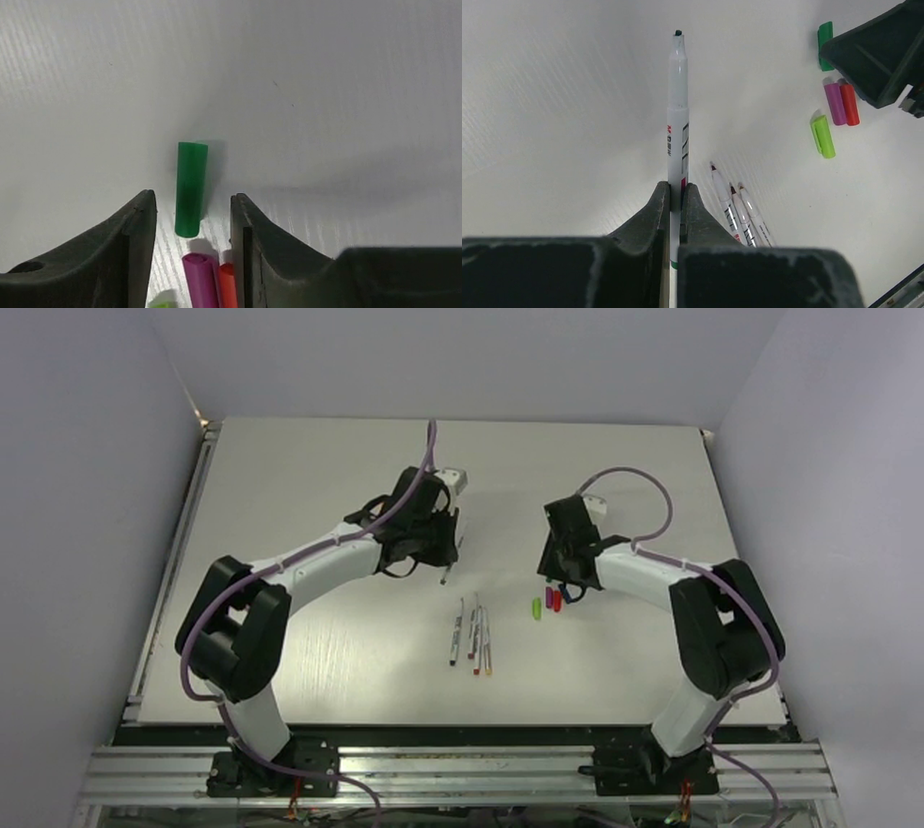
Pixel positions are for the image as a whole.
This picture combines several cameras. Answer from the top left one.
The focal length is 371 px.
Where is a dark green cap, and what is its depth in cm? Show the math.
Location: (189, 176)
Edges: (188, 238), (192, 142)
Span in pixels = sqrt((192 - 188)^2 + (238 - 142)^2) = 96 px
Actual span ≈ 4.1 cm
Distance = focal length * actual span / span in pixels = 371 * 4.1 / 96 = 15.8 cm
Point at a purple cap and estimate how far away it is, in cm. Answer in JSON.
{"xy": [201, 294], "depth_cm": 16.5}
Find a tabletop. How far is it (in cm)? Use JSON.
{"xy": [12, 72], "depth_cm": 16.4}
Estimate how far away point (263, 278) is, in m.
0.063
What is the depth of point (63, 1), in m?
0.154
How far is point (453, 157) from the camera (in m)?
0.146
